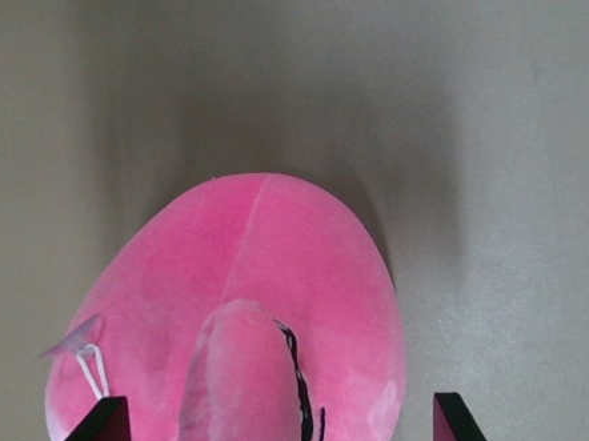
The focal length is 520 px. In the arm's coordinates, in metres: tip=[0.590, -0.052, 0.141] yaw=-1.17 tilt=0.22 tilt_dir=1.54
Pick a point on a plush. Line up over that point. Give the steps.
Plush: pixel (241, 385)
Where the gripper would land: (282, 402)
Offset right in the picture: about -0.003 m
Offset up in the picture: about 0.015 m
Picture right, in the arm's axes = (cos(yaw), sin(yaw)) = (cos(-1.17), sin(-1.17)) = (0.390, -0.921)
Picture up, in the arm's axes = (-sin(yaw), cos(yaw)) = (0.921, 0.390)
Move = offset right * picture right + offset up * picture up = -0.003 * (0.390, -0.921) + 0.015 * (0.921, 0.390) = (0.013, 0.009) m
Target = tip + move = (0.590, -0.052) + (0.013, 0.009) = (0.603, -0.043) m
Length of the move = sqrt(0.013^2 + 0.009^2) = 0.016 m
Already lined up (within 0.02 m)? 0.016 < 0.02, so yes
